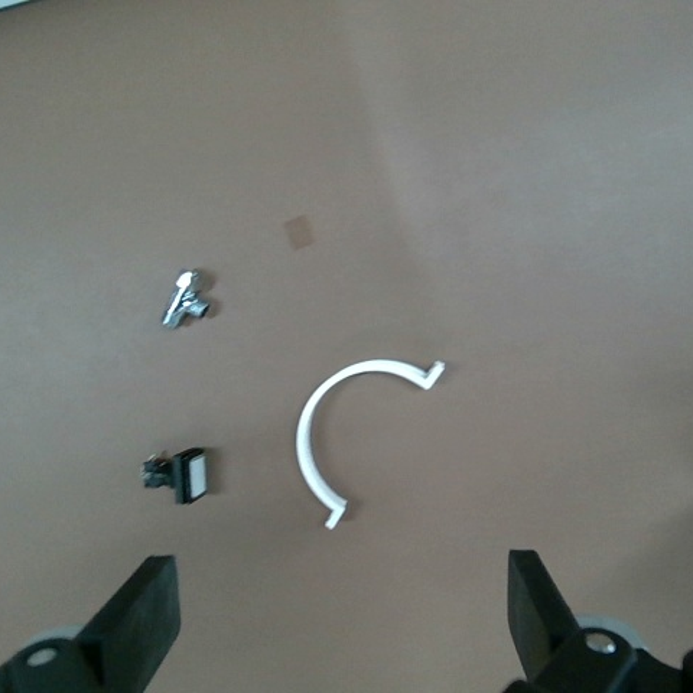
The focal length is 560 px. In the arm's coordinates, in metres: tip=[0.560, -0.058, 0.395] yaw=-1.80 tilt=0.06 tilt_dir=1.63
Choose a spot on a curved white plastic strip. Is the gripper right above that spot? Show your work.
Curved white plastic strip: pixel (416, 376)
Spot straight below the gripper: (393, 373)
Offset right in the picture ≈ 0.023 m
Offset up in the picture ≈ -0.001 m
Picture right, in the arm's axes = (cos(yaw), sin(yaw)) = (cos(-1.80), sin(-1.80)) = (-0.227, -0.974)
Picture up, in the arm's axes = (-sin(yaw), cos(yaw)) = (0.974, -0.227)
Move = offset right × picture right + offset up × picture up = 0.023 × (-0.227, -0.974) + (-0.001) × (0.974, -0.227) = (-0.006, -0.022) m
New position = tip + move = (0.560, -0.058) + (-0.006, -0.022) = (0.554, -0.080) m
Length of the move = √((-0.006)² + (-0.022)²) = 0.023 m
Lined up (within 0.02 m)? 0.023 ≥ 0.02, so no
